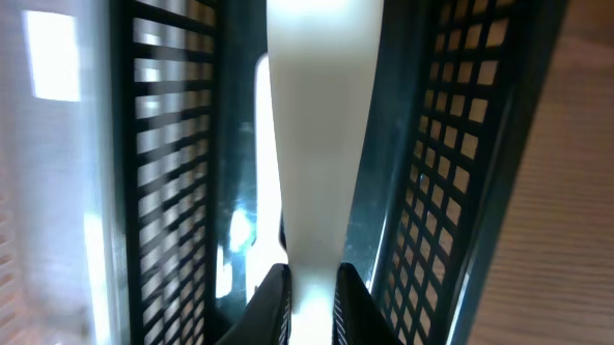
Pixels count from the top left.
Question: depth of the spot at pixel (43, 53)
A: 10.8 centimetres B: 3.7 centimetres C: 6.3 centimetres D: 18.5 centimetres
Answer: D: 18.5 centimetres

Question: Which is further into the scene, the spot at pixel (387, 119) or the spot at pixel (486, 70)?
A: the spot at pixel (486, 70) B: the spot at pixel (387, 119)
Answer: B: the spot at pixel (387, 119)

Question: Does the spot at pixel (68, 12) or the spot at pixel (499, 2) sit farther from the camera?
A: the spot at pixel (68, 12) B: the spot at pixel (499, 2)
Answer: A: the spot at pixel (68, 12)

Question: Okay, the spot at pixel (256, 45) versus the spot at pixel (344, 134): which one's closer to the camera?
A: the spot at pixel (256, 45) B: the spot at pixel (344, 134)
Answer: B: the spot at pixel (344, 134)

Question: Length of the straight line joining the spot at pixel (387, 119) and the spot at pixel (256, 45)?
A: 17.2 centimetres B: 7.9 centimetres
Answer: B: 7.9 centimetres

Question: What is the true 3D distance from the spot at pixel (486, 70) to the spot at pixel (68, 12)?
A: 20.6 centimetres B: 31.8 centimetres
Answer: A: 20.6 centimetres

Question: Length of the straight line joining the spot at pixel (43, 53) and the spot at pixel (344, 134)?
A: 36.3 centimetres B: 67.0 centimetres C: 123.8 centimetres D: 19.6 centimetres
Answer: D: 19.6 centimetres

